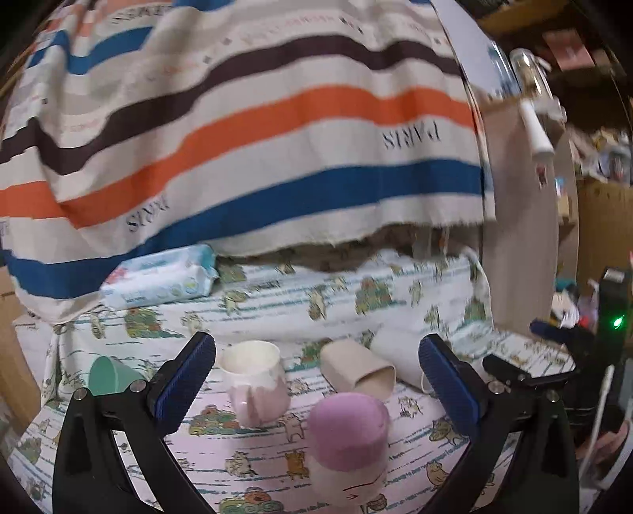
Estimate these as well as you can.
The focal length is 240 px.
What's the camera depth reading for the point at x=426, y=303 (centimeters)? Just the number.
45.2

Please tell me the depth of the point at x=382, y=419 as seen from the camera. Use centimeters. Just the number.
15.1

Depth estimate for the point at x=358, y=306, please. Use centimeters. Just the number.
39.9

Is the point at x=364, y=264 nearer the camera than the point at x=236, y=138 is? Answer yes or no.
No

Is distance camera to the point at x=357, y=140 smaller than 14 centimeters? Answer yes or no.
No

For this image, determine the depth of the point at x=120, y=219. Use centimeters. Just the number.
33.5

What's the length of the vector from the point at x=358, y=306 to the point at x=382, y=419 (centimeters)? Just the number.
25.3

